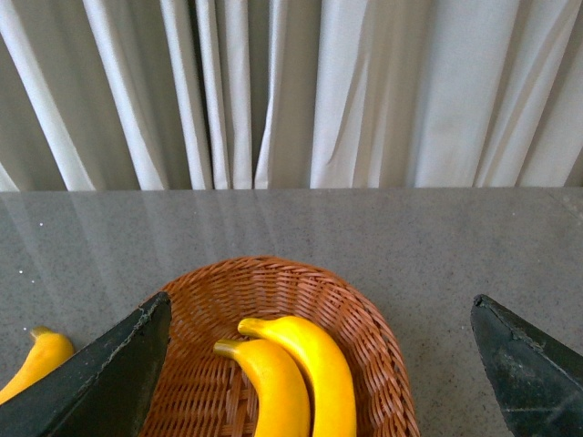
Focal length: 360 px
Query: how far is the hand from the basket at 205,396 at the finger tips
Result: The basket at 205,396 is 26.6 cm away.
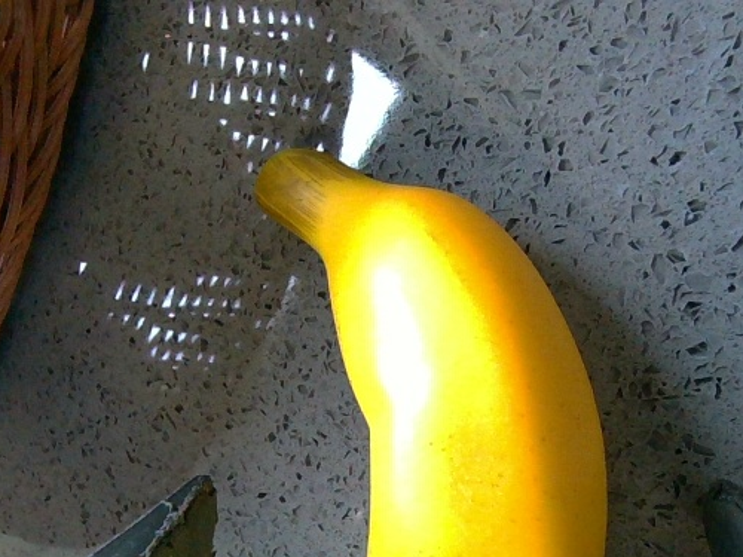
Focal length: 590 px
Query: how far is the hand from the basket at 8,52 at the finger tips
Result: The basket at 8,52 is 14.0 cm away.
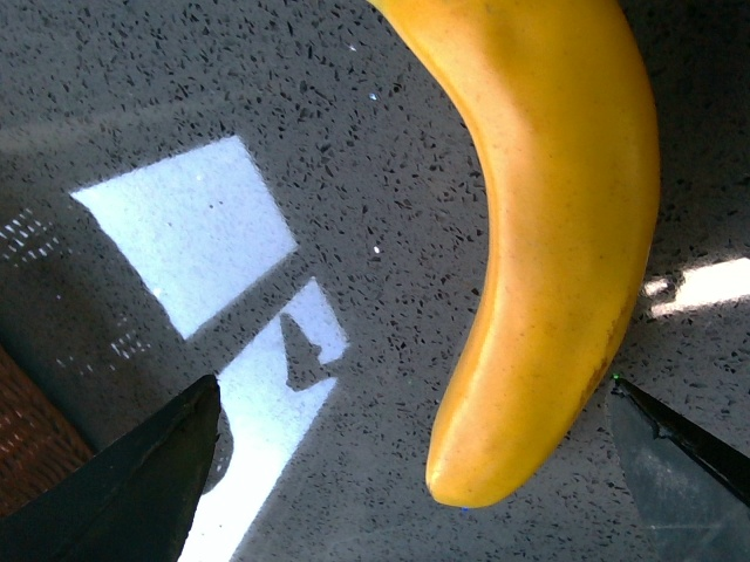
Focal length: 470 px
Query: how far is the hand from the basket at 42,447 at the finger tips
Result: The basket at 42,447 is 26.4 cm away.
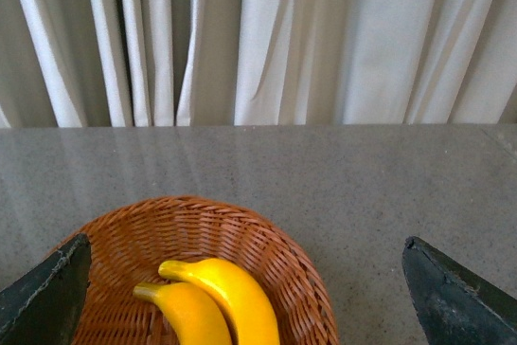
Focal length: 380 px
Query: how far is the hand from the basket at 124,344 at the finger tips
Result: The basket at 124,344 is 26.4 cm away.
